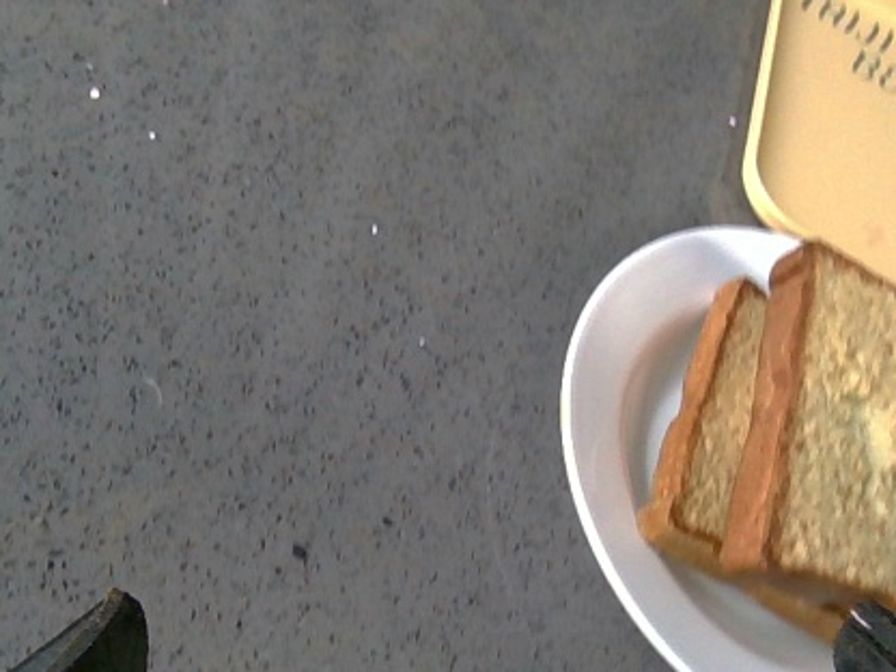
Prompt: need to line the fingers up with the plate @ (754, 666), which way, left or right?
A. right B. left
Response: A. right

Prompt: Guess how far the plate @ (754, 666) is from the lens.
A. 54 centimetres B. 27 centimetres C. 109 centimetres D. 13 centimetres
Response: B. 27 centimetres

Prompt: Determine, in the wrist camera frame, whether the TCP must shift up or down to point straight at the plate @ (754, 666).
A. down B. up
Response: A. down

